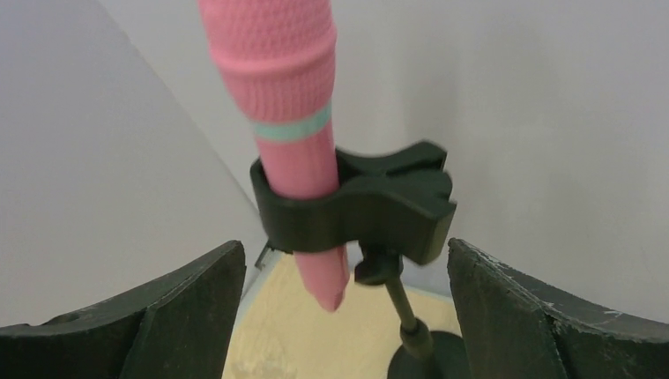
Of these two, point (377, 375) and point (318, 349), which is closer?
point (377, 375)

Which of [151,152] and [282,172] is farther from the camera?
[151,152]

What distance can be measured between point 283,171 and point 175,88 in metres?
0.34

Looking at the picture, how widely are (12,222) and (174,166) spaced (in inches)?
6.54

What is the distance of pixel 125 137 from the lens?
0.42m

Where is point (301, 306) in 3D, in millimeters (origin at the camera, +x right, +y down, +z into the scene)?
(-46, 163, 530)

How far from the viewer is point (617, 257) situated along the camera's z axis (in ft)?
1.05

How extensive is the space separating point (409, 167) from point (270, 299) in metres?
0.42

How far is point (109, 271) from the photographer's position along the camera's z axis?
1.388ft

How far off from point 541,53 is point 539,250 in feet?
0.69

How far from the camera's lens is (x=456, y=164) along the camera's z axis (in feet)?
1.09

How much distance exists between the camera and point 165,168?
463 mm

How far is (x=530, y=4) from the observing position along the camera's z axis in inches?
8.31

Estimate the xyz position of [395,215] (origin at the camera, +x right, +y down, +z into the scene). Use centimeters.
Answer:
(2.9, 1.2, 18.2)

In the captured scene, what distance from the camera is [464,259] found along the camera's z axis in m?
0.12

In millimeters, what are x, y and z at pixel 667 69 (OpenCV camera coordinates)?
(180, -65, 201)

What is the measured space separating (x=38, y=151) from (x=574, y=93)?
43.8 centimetres

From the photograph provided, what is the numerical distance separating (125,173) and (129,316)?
1.305 feet

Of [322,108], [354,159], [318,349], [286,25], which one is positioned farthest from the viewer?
[318,349]

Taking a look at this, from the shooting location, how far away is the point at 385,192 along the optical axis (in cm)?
17.7

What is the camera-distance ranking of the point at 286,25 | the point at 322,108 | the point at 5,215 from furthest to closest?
the point at 5,215, the point at 322,108, the point at 286,25

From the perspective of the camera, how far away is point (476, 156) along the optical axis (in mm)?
314

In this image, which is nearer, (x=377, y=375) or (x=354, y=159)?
(x=354, y=159)
